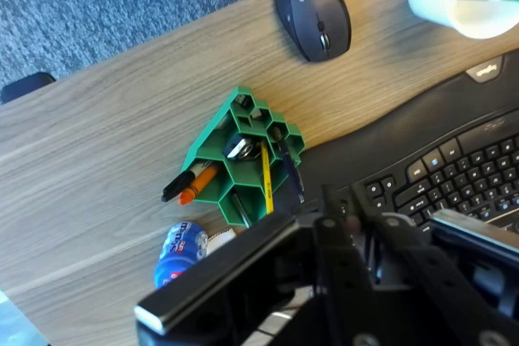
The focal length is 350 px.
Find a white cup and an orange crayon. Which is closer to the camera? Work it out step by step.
White cup: pixel (482, 19), depth ≈ 33.3 cm
Orange crayon: pixel (192, 191), depth ≈ 37.7 cm
Compare the depths: 33.3 < 37.7
Closer: white cup
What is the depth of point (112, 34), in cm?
106.4
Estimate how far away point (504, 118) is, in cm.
44.3
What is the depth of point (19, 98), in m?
0.41
